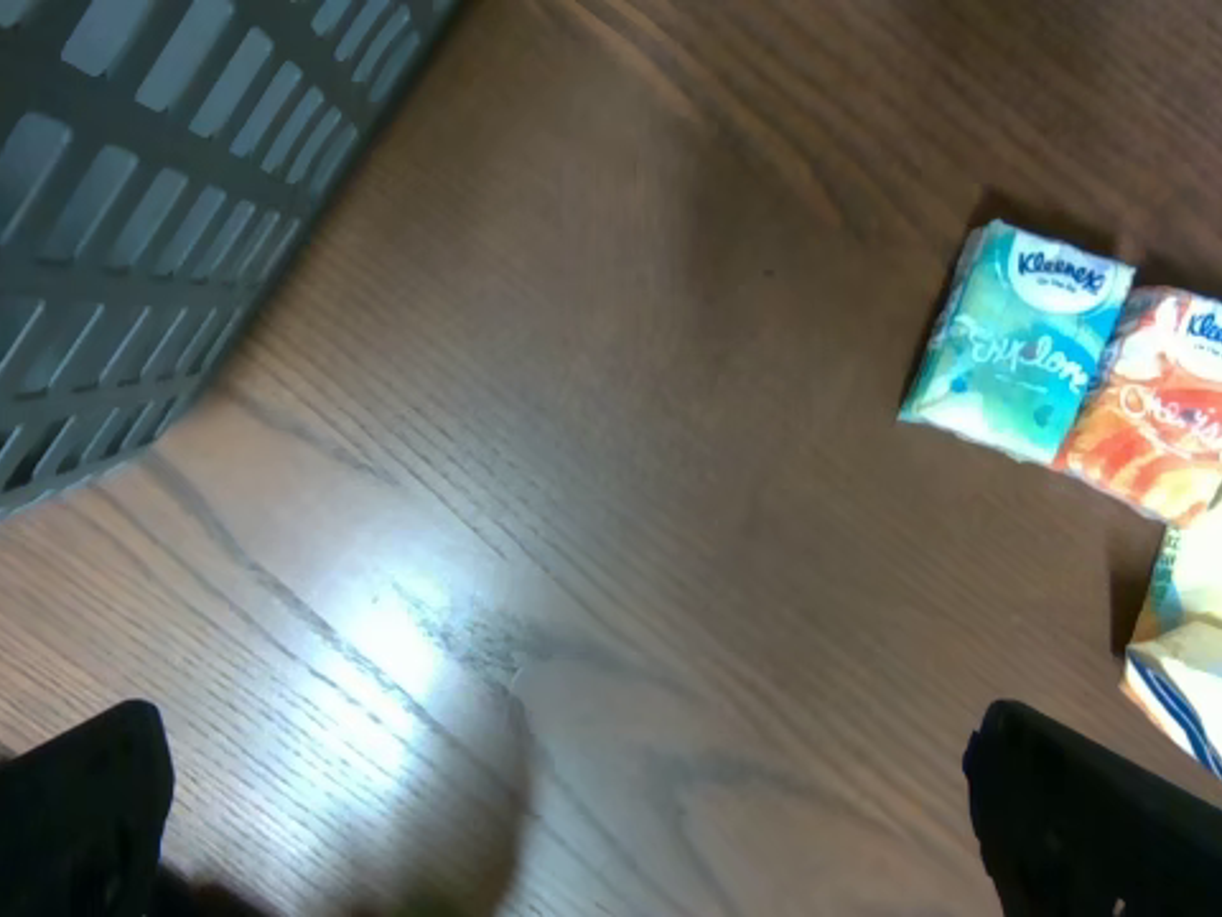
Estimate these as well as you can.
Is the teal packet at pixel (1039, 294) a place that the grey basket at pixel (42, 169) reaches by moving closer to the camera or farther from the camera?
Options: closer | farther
farther
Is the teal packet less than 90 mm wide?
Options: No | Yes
Yes
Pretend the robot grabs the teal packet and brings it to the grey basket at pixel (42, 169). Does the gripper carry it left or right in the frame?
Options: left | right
left
